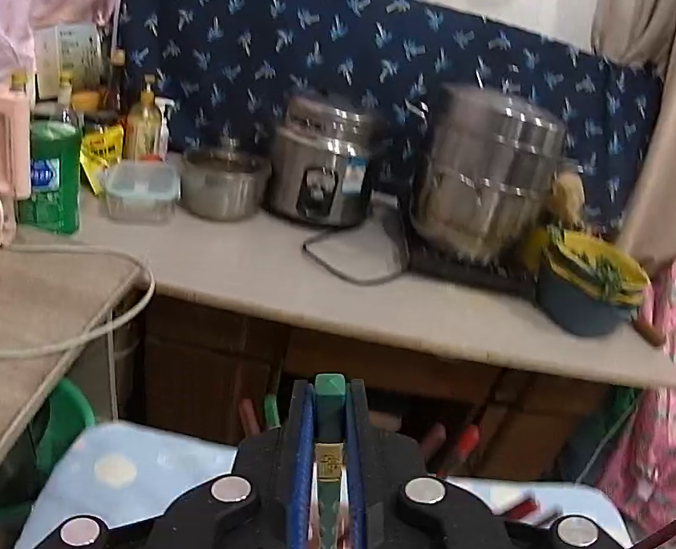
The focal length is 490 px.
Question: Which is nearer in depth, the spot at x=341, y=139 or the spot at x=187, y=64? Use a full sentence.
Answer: Of the spot at x=187, y=64 and the spot at x=341, y=139, the one nearer the lens is the spot at x=341, y=139.

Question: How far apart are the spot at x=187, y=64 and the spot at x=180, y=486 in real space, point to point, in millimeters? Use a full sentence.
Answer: In the real scene, the spot at x=187, y=64 and the spot at x=180, y=486 are separated by 1052 mm, point to point.

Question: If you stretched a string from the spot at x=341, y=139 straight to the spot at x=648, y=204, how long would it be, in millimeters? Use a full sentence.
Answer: The spot at x=648, y=204 lies at a distance from the spot at x=341, y=139 of about 815 mm.

